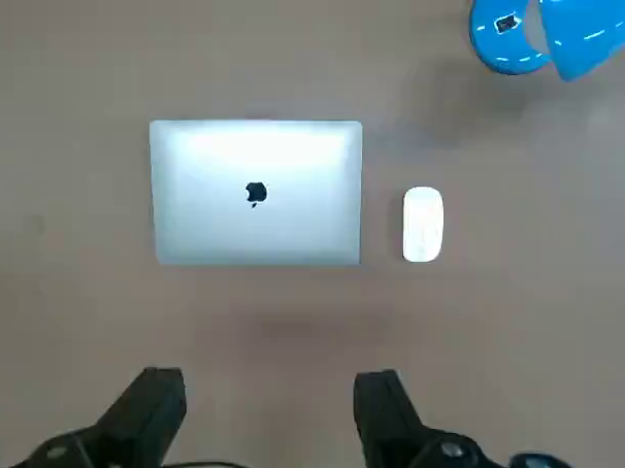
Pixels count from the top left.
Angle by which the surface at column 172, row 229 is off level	3 degrees
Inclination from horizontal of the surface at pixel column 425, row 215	4 degrees
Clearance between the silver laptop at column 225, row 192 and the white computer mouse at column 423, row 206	0.062 m
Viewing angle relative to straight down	7 degrees
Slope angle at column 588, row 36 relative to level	13 degrees
